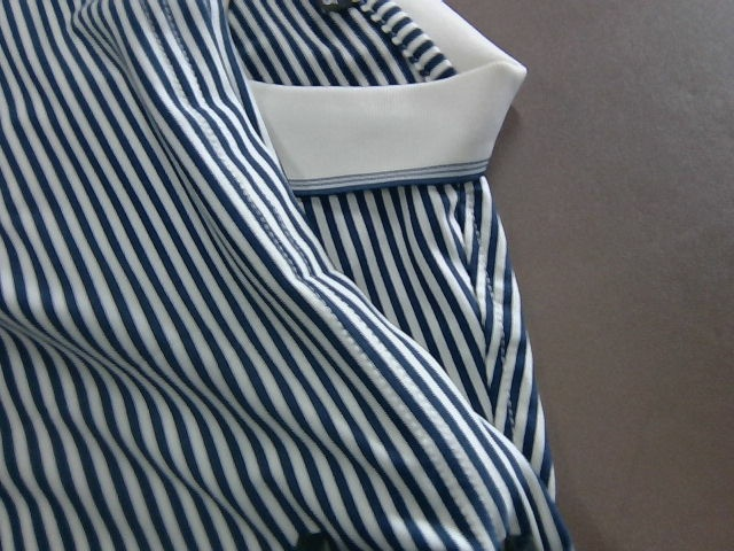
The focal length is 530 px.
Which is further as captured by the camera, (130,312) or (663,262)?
(663,262)

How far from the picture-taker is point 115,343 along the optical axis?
0.16 meters

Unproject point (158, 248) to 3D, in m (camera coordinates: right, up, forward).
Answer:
(-0.068, 0.008, 0.171)

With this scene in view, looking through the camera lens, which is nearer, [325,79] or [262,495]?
[262,495]

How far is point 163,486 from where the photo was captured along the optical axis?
15.3 cm

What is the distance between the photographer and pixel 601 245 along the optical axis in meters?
0.18

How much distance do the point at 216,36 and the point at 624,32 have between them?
159mm

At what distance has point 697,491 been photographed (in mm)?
157

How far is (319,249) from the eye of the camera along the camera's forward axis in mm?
169

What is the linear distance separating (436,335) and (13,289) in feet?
0.43

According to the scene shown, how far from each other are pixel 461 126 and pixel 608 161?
5.7cm

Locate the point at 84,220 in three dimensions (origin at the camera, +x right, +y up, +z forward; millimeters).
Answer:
(-94, 18, 176)

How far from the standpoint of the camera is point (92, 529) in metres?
0.15

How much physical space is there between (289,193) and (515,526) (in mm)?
119

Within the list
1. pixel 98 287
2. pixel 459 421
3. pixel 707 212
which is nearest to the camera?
pixel 459 421

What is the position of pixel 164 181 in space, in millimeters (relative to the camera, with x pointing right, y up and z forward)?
(-70, 31, 181)

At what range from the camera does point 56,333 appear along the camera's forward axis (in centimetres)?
16.0

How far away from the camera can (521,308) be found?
17.5 cm

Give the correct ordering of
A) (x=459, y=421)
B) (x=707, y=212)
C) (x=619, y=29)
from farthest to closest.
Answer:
(x=619, y=29) → (x=707, y=212) → (x=459, y=421)

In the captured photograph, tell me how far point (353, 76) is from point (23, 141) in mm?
122

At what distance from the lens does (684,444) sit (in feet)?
0.53

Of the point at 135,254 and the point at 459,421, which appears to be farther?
the point at 135,254
